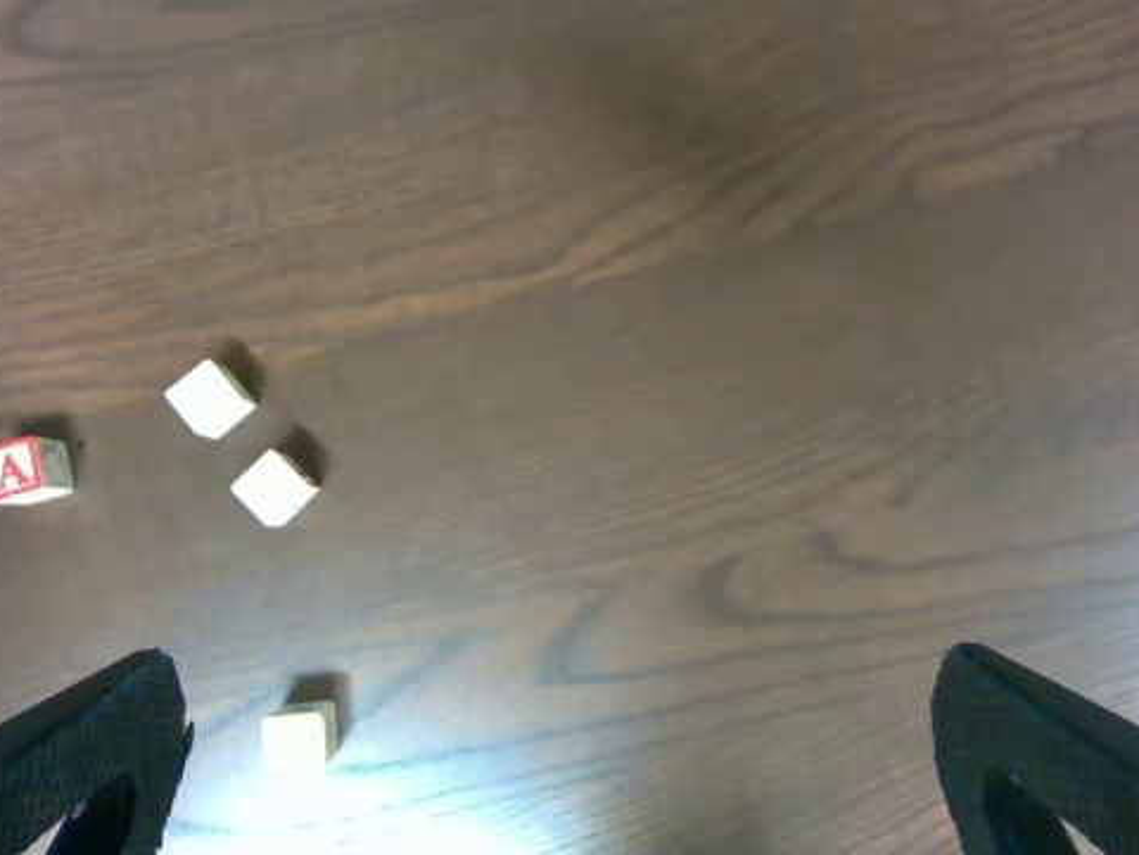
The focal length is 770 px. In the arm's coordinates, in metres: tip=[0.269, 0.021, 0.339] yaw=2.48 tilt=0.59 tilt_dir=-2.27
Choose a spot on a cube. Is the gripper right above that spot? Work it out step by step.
Cube: at (22, 464)
Going straight down, the gripper lands at: (531, 585)
Offset right in the picture ~ -0.274 m
Offset up in the picture ~ 0.063 m
Picture right, in the arm's axes = (cos(yaw), sin(yaw)) = (cos(2.48), sin(2.48)) = (-0.789, 0.614)
Picture up, in the arm's axes = (-sin(yaw), cos(yaw)) = (-0.614, -0.789)
Move = offset right * picture right + offset up * picture up = -0.274 * (-0.789, 0.614) + 0.063 * (-0.614, -0.789) = (0.178, -0.218) m
New position = tip + move = (0.269, 0.021) + (0.178, -0.218) = (0.447, -0.197) m
Length of the move = sqrt(0.178**2 + (-0.218)**2) = 0.281 m
Lined up (within 0.02 m)? 0.281 >= 0.02, so no
